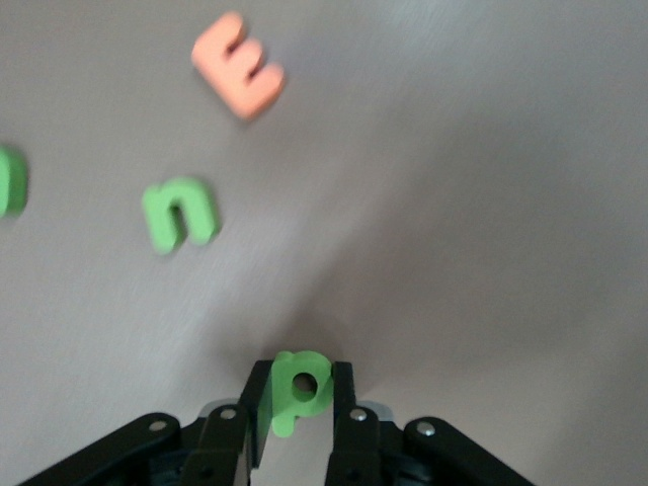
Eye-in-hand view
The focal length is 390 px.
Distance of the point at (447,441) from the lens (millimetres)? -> 103 millimetres
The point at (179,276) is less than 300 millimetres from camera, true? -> Yes
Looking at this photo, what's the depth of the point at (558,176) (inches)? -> 6.0 inches
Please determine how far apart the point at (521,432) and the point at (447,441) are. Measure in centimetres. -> 8.1 centimetres
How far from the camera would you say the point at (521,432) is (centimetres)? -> 16.2 centimetres
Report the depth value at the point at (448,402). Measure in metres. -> 0.161 metres
